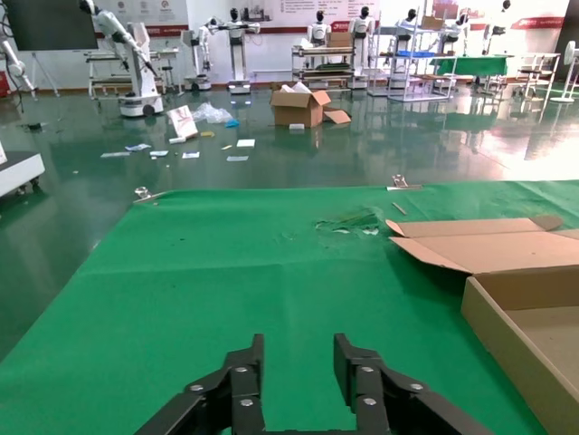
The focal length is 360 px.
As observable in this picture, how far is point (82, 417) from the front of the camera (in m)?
0.30

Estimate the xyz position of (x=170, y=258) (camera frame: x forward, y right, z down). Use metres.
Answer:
(0.533, -0.175, 0.064)

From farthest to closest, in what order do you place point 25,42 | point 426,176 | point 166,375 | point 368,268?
point 25,42, point 426,176, point 368,268, point 166,375

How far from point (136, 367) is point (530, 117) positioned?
16.678ft

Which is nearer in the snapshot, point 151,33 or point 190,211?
point 190,211

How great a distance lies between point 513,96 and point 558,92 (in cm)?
61.3

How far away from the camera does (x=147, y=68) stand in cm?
443.9

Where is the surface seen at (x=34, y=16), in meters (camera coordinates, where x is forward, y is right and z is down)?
(3.910, -2.807, -2.211)

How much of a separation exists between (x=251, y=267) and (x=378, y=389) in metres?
0.40

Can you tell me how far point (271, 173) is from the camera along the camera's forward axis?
2.94 meters

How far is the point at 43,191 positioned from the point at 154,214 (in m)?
2.52

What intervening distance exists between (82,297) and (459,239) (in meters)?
0.54

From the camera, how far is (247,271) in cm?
49.8

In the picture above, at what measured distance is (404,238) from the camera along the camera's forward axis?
542mm

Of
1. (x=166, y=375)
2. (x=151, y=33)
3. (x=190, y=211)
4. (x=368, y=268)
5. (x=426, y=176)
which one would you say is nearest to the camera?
(x=166, y=375)

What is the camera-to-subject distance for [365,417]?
10.3cm

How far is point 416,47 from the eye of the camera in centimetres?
472.6

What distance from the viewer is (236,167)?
306.6 centimetres

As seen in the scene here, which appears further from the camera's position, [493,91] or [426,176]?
[493,91]

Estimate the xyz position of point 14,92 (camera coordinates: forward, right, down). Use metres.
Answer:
(5.355, -4.152, -1.872)

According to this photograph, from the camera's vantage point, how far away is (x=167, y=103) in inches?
200.51

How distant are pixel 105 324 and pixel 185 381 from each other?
138mm

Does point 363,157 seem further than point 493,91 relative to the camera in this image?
No
